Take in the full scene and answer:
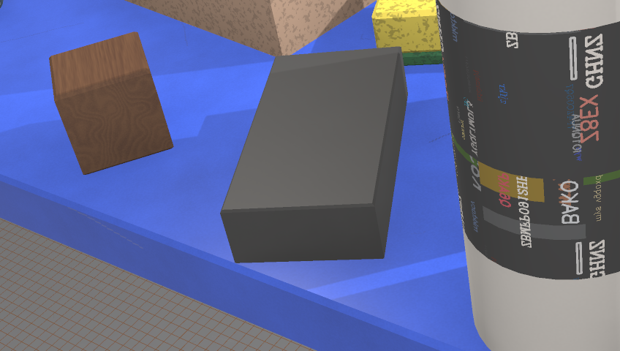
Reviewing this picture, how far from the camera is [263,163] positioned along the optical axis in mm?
361

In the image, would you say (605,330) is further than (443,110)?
No

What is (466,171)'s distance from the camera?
0.875 feet

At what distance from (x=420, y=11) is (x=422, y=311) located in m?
0.157

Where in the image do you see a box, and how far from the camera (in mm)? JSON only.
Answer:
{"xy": [319, 159], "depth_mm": 357}

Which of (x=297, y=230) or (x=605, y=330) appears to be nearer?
(x=605, y=330)

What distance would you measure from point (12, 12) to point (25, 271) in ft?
4.312

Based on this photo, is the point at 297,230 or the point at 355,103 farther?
the point at 355,103

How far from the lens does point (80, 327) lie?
5.459 ft

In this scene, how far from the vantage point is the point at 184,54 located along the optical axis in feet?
1.618

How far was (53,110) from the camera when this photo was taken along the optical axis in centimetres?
47.2

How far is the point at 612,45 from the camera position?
22.4cm

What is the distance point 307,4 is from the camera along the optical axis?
47.0cm

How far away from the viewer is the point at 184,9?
0.514m

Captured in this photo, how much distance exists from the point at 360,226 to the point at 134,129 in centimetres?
12.5

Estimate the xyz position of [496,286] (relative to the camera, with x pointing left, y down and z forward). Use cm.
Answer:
(-5.3, 3.1, 28.1)

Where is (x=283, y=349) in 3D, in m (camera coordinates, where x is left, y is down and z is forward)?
(0.041, 0.268, 1.539)

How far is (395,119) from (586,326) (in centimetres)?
13.6
